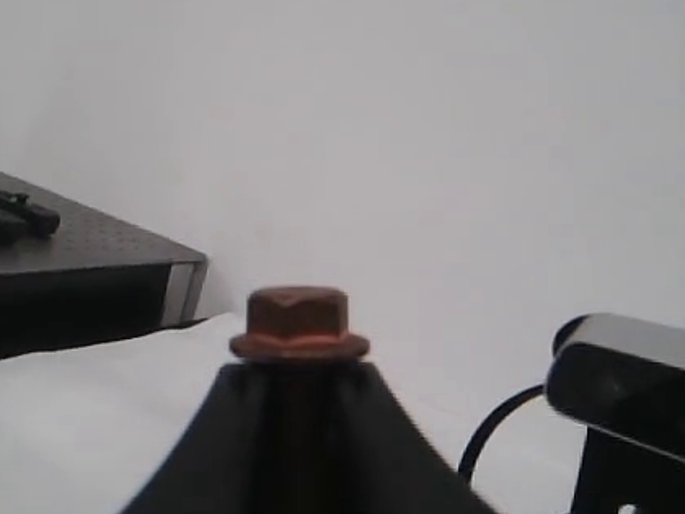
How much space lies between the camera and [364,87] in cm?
80.9

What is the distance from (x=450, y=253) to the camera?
0.79 meters

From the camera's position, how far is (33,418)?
1.743 feet

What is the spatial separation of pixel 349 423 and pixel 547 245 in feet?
2.21

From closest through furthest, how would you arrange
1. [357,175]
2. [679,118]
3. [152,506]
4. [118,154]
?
[152,506]
[679,118]
[357,175]
[118,154]

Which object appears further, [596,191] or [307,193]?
[307,193]

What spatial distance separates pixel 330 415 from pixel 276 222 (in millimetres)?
764

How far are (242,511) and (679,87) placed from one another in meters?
0.69

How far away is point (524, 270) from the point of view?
0.76 m

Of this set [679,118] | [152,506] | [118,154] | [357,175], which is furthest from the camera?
[118,154]

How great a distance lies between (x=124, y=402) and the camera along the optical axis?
0.59 metres

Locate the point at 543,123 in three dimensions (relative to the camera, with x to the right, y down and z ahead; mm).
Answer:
(182, -122, 738)

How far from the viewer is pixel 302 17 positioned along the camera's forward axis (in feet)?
2.73

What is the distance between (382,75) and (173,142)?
26.9cm

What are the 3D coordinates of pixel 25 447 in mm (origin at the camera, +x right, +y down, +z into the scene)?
(-194, 116, 492)

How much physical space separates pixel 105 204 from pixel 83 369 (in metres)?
0.39

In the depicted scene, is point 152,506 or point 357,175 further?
point 357,175

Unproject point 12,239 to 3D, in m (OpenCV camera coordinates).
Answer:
(-0.301, -0.016, 0.719)

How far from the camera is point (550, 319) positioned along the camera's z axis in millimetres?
750

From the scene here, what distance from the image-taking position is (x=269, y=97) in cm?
85.7

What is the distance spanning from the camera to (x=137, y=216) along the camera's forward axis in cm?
95.2

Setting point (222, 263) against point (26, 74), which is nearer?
point (222, 263)

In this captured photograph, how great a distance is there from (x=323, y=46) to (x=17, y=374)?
0.44 m
